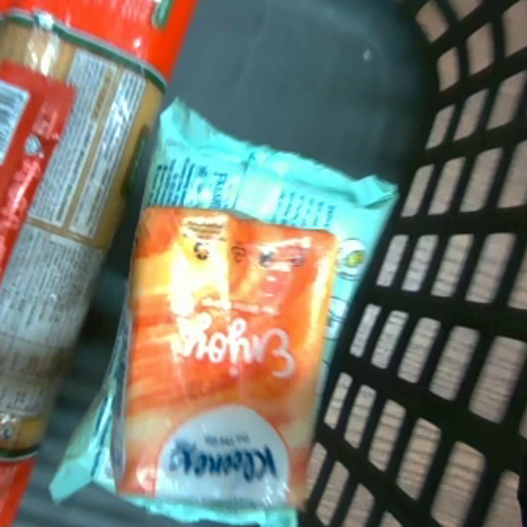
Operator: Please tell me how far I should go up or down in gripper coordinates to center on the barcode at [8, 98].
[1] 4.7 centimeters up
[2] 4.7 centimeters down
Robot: [1]
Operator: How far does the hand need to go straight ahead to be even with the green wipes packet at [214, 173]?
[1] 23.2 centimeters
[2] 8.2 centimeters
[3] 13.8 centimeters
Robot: [2]
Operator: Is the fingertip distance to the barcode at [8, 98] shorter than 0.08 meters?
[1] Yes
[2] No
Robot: [2]
